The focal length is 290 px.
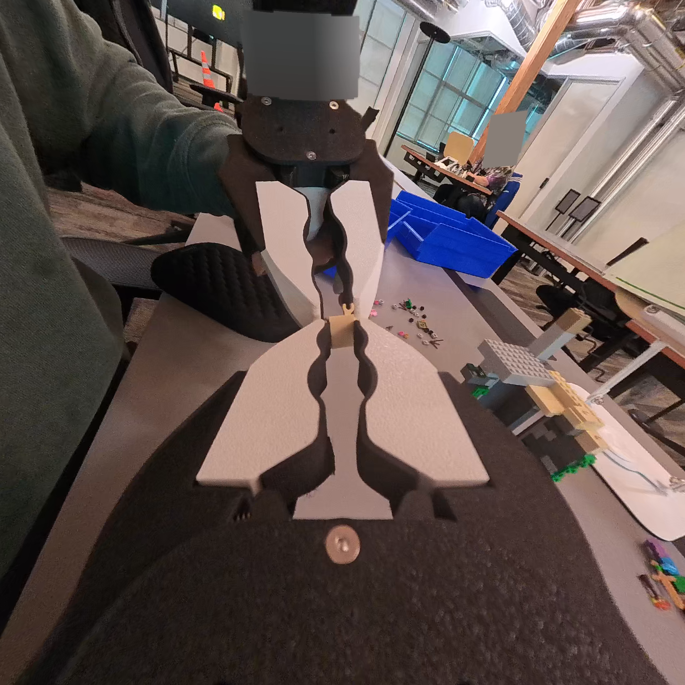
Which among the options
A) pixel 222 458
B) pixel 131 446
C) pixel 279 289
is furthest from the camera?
pixel 131 446

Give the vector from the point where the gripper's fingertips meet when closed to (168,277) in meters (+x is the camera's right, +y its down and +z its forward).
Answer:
(-0.189, -0.063, 0.169)

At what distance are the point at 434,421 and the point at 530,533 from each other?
29 mm

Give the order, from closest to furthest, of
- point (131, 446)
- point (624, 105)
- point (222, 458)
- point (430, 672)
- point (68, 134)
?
point (430, 672), point (222, 458), point (131, 446), point (68, 134), point (624, 105)

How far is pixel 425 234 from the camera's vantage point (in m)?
0.876

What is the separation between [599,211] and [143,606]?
603.9 cm

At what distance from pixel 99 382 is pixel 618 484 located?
554 millimetres

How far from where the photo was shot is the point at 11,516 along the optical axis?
13.8 cm

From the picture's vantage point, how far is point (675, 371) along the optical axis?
1.302m

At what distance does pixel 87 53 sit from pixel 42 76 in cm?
4.4

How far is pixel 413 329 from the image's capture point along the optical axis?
45.8cm

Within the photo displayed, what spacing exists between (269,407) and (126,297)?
40.2 centimetres

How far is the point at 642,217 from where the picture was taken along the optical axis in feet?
12.595

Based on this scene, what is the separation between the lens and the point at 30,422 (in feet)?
0.495

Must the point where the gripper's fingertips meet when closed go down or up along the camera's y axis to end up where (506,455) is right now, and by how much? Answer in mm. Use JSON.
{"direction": "down", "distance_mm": 35}

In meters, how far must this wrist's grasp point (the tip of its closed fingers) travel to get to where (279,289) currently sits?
0.040

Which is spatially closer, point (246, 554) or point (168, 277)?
point (246, 554)

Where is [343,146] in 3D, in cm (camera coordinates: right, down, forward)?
(0.1, -11.5, 16.9)

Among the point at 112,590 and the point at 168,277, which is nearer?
the point at 112,590

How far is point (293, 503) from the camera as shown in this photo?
20.6 centimetres

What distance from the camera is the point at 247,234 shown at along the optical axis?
161 millimetres

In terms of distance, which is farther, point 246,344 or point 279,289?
point 246,344

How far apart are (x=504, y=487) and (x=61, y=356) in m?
0.233

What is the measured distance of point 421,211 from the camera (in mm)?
830

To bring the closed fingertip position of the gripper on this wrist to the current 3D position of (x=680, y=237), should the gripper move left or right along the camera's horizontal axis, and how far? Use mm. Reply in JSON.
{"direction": "right", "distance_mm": 459}

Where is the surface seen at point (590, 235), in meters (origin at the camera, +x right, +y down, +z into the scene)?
(3.751, -1.613, 4.338)

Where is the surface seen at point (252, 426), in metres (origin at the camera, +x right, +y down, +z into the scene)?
(-0.024, 0.022, 0.076)
